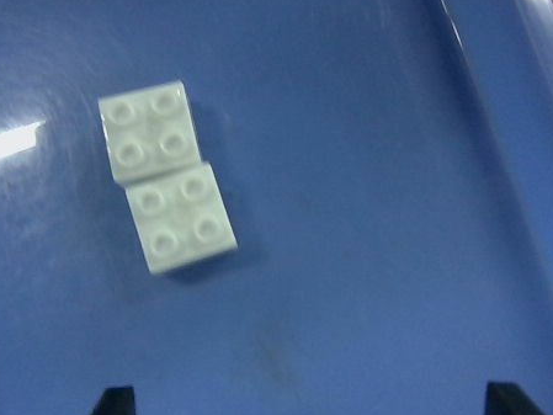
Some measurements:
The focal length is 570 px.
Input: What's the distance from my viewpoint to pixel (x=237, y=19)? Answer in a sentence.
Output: In this image, the depth of pixel (x=237, y=19) is roughly 23.7 centimetres.
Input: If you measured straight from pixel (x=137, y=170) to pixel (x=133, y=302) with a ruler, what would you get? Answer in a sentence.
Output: Going straight from pixel (x=137, y=170) to pixel (x=133, y=302) covers 5.1 centimetres.
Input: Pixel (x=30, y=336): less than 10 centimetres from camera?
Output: Nope.
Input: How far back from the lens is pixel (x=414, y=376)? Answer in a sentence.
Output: Seen from the camera, pixel (x=414, y=376) lies at a depth of 21.8 centimetres.
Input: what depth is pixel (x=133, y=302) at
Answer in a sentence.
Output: The distance from the camera to pixel (x=133, y=302) is 21.9 centimetres.
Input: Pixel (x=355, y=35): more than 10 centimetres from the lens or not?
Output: Yep.
